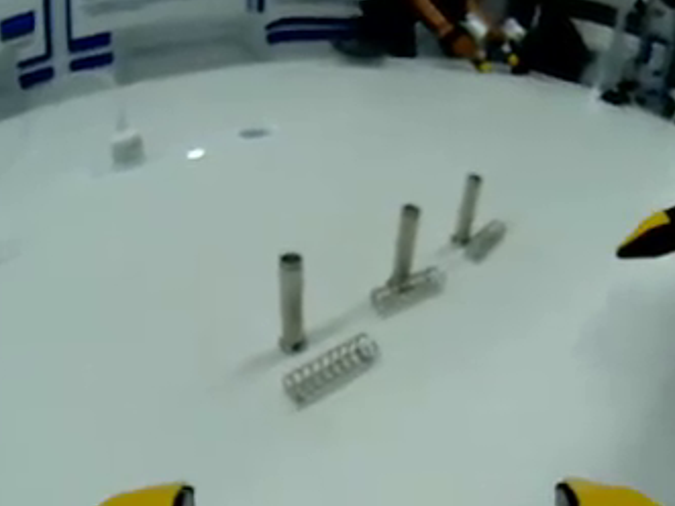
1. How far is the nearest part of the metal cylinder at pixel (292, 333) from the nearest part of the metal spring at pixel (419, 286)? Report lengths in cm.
About 5 cm.
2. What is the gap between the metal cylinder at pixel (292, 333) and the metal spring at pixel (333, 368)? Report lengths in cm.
About 1 cm.
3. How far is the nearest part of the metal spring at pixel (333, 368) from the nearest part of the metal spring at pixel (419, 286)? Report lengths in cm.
About 3 cm.
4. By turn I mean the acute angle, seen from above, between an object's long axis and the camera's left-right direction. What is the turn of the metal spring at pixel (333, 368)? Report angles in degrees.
About 40 degrees.
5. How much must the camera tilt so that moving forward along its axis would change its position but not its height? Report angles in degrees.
About 33 degrees.
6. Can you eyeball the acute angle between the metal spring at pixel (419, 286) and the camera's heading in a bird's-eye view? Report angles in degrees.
About 52 degrees.
